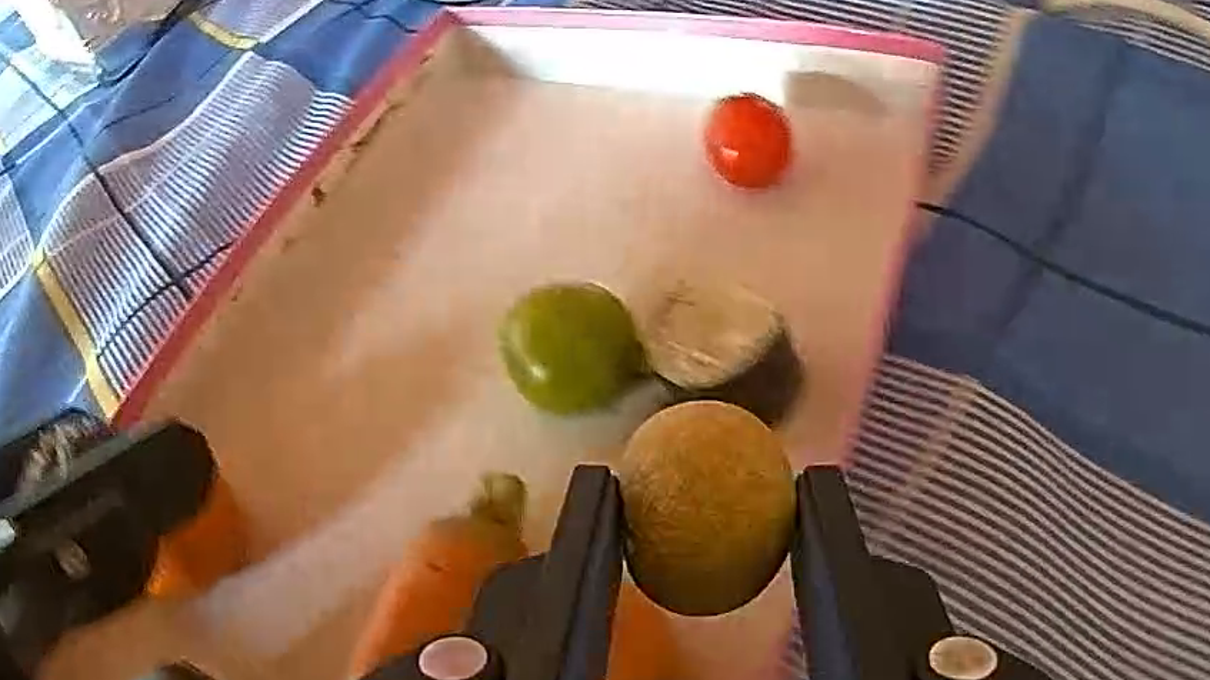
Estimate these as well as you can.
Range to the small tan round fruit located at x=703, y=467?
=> Roughly 11.0 cm.
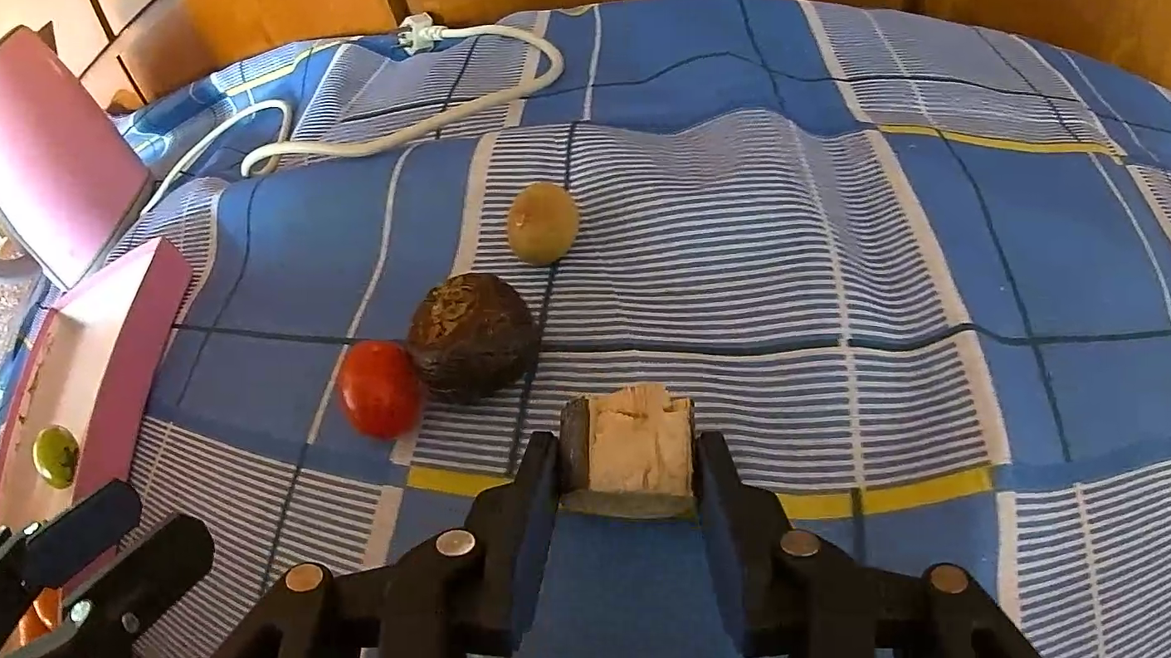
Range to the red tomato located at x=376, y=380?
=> Roughly 13.5 cm.
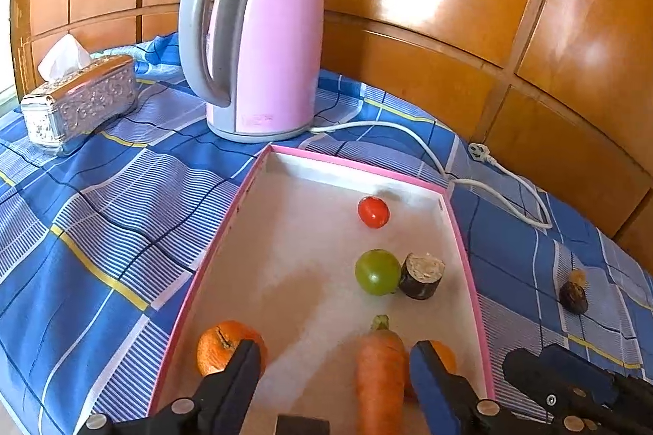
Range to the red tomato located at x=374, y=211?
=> Roughly 26.5 cm.
